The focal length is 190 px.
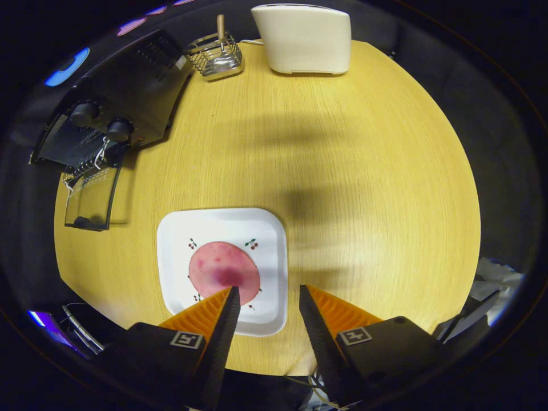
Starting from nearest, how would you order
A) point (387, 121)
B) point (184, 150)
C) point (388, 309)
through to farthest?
point (388, 309) < point (387, 121) < point (184, 150)

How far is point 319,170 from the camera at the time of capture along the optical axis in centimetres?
19.9

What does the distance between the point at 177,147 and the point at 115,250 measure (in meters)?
0.25

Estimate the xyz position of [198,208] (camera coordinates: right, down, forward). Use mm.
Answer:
(-94, 3, 221)

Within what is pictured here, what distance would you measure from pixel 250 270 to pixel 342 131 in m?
0.21

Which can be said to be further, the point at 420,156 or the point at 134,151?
the point at 134,151

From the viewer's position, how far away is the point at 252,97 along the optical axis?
237 mm

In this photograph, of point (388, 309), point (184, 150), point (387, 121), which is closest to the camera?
point (388, 309)

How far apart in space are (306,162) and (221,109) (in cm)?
16.5

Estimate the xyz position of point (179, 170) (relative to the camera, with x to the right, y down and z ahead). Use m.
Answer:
(-0.133, -0.058, 0.237)

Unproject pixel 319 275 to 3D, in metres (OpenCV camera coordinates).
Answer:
(0.049, 0.085, 0.183)

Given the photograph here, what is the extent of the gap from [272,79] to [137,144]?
0.24m

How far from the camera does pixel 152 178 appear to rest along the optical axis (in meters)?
0.24

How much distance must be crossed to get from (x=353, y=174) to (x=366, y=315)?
159 mm

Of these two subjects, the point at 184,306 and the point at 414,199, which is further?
the point at 184,306

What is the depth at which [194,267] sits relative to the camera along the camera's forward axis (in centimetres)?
20.5

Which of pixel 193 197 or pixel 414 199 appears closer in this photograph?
pixel 414 199

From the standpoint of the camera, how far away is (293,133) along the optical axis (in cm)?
21.2

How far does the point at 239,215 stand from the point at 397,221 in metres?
0.18

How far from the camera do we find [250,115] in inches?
9.06

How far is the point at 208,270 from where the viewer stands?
201 mm

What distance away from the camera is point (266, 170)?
0.692 feet

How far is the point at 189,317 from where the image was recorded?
0.285ft
